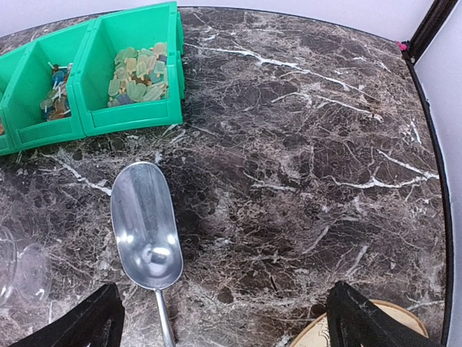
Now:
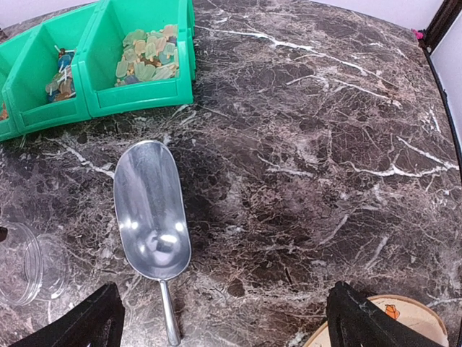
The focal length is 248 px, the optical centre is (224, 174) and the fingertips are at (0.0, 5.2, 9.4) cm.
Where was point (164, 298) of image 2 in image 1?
[159, 306]
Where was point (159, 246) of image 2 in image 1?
[153, 258]
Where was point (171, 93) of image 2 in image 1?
[162, 114]
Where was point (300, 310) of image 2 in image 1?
[285, 315]
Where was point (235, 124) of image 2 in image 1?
[222, 142]
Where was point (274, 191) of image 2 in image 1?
[259, 206]
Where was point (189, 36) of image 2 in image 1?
[178, 59]
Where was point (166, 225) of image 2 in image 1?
[159, 238]
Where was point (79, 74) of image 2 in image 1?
[74, 95]
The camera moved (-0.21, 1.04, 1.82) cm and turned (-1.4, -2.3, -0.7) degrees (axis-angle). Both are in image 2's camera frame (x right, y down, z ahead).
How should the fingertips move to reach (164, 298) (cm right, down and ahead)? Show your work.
Match in image 1: (159, 306)
Lens distortion: too large to triangulate
Estimated depth ≈ 18.6 cm
Right of the camera ≈ -5.0 cm
Down from the camera ≈ 10.4 cm
Offset = (right, down, depth) - fingertips = (-5.0, 10.4, 18.6) - (0.0, 5.2, 9.4) = (-5.0, 5.2, 9.2) cm
Is that point where the fingertips would close? no
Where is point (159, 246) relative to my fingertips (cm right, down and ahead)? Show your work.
Match in image 1: (153, 258)
Lens distortion: small
Corrected for the turn = (153, 258) rotated by (1.4, 2.3, 0.7) degrees = (163, 250)
Parallax in x = 163 - 159 = 4 px, too small to triangulate
Estimated depth ≈ 20.3 cm
Right of the camera ≈ -5.6 cm
Down from the camera ≈ 6.2 cm
Offset = (right, down, depth) - fingertips = (-5.6, 6.2, 20.3) - (0.0, 5.2, 9.4) = (-5.6, 1.0, 10.9) cm
Is that point where the fingertips would close? no
